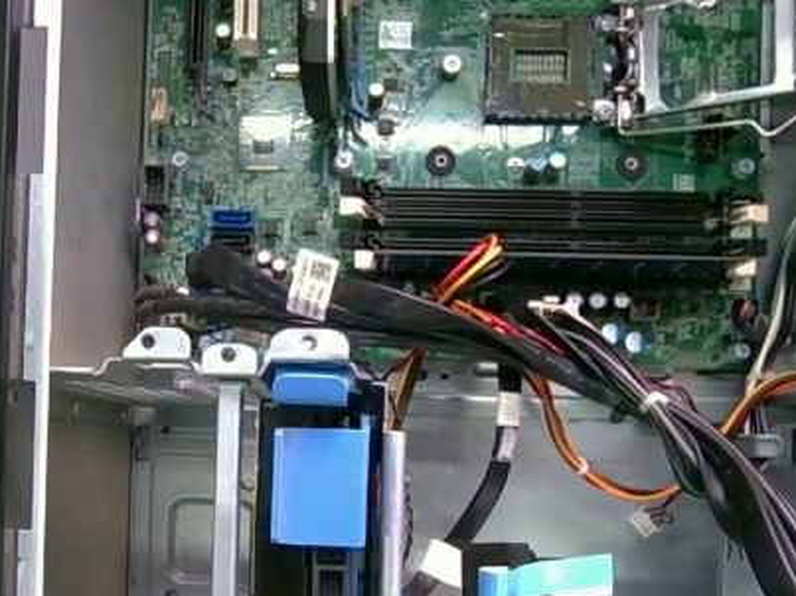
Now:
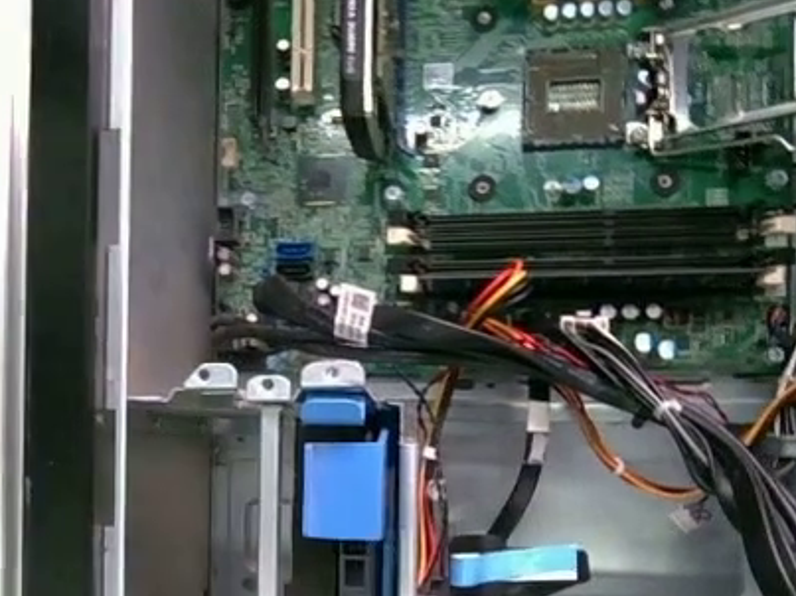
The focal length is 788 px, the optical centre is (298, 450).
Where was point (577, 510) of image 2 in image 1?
[529, 513]
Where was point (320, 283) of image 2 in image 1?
[262, 256]
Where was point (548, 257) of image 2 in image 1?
[510, 238]
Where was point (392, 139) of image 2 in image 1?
[346, 99]
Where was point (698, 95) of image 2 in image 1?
[666, 75]
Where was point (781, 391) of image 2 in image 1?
[750, 389]
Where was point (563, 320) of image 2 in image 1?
[531, 306]
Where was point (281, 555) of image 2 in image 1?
[239, 564]
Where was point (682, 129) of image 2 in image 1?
[651, 108]
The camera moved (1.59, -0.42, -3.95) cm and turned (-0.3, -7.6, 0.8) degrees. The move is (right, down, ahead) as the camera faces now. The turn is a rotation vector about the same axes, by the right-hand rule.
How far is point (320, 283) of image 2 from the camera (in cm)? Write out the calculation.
Match in image 1: (262, 256)
Lens distortion: small
With the camera's turn undone = (262, 256) rotated by (0.3, 7.6, -0.8) degrees = (364, 251)
Disparity in x = 364 - 320 = 44 px
Pixels from centre = 364 - 298 = 66 px
Depth = (focal length * move right - pixels from centre * move ahead) / disparity = (788 * 1.59 - 66 * (-3.95)) / 44 = (1252.92 - (-260.7)) / 44 = 1513.62 / 44 = 34.4 cm
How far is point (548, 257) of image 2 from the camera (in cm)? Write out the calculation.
Match in image 1: (510, 238)
Lens distortion: small
With the camera's turn undone = (510, 238) rotated by (0.3, 7.6, -0.8) degrees = (624, 220)
Disparity in x = 624 - 548 = 76 px
Pixels from centre = 624 - 298 = 326 px
Depth = (focal length * move right - pixels from centre * move ahead) / disparity = (788 * 1.59 - 326 * (-3.95)) / 76 = (1252.92 - (-1287.7)) / 76 = 2540.62 / 76 = 33.4 cm
